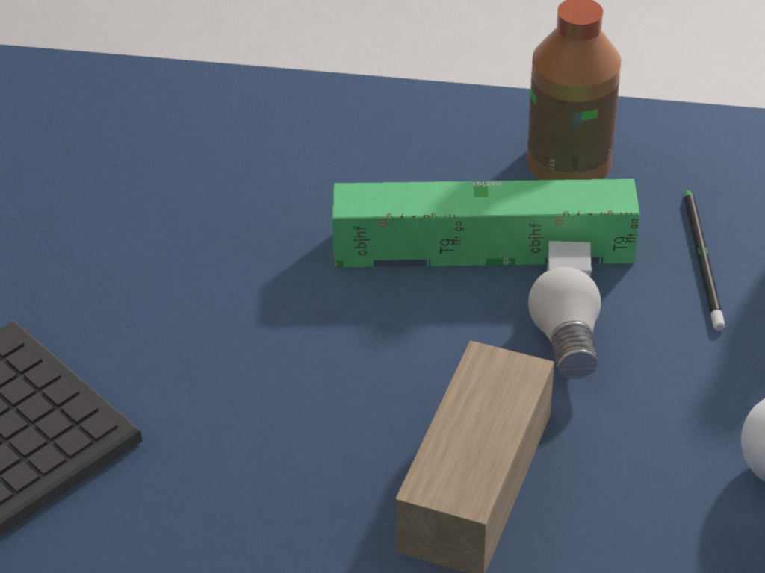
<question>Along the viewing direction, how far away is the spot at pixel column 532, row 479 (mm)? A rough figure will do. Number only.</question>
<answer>1067</answer>
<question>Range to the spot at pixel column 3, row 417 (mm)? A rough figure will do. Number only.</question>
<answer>1085</answer>
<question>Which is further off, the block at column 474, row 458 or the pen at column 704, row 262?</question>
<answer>pen</answer>
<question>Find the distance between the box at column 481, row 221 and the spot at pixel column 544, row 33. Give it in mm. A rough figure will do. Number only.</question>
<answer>1287</answer>
